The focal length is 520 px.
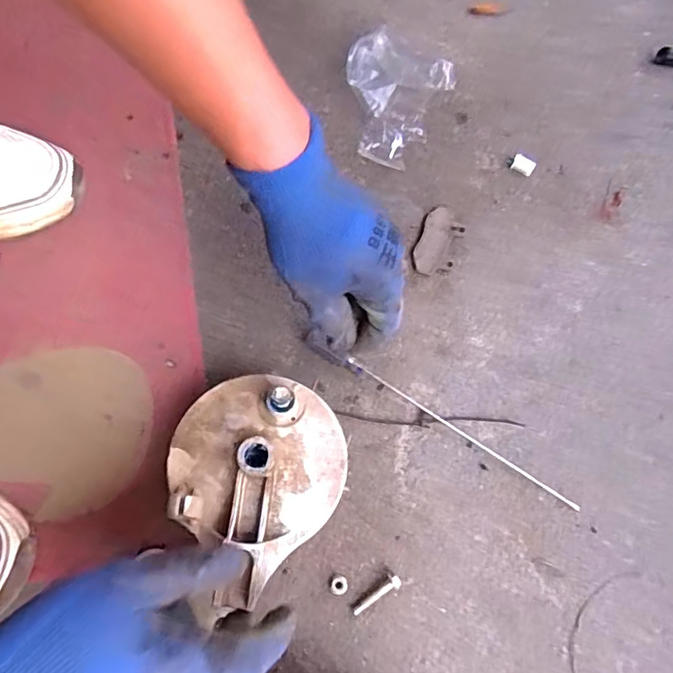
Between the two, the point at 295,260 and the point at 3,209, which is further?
the point at 3,209

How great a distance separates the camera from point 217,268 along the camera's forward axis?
18.31 inches

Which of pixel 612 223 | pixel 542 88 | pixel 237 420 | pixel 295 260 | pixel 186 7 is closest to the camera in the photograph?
pixel 186 7

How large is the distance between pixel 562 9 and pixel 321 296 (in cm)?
48.6

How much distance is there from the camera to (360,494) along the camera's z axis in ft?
1.316

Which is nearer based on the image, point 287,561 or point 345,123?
point 287,561

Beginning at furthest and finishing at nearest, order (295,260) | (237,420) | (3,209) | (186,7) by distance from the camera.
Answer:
(3,209) → (237,420) → (295,260) → (186,7)

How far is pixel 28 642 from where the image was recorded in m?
0.230

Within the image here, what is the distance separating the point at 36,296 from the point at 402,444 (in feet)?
1.080

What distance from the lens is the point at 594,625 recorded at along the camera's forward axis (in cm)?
37.1

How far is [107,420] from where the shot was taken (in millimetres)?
411

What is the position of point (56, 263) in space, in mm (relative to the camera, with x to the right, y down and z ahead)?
(-243, -63, 452)

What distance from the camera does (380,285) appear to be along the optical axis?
0.313m

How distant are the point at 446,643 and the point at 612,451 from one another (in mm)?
195

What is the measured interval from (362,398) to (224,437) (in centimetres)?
12.0

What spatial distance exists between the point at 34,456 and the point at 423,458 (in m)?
0.300

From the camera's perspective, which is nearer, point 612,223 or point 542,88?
point 612,223

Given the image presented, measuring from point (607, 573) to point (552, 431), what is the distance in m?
0.107

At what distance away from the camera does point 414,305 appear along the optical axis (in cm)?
45.7

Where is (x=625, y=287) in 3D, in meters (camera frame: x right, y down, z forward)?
(0.256, -0.043, 0.462)

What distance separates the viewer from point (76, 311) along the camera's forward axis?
43.8 cm

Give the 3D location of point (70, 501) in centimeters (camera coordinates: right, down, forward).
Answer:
(-19.8, 12.3, 38.7)

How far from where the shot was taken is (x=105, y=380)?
1.379 feet
